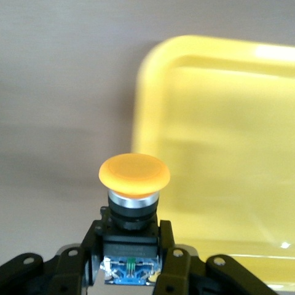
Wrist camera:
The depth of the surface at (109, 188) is 12.3 cm.
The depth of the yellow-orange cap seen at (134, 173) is 12.4 cm.
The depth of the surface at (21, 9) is 19.6 cm.
